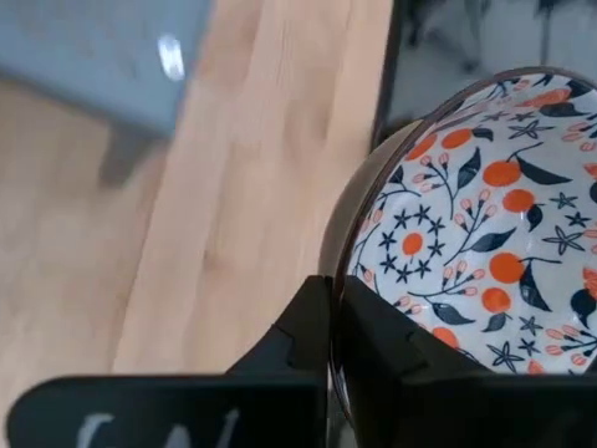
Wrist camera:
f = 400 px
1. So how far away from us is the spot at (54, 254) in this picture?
26.3 centimetres
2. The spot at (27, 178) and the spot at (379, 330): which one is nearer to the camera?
the spot at (379, 330)
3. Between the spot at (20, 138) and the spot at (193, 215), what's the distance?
12.4 centimetres
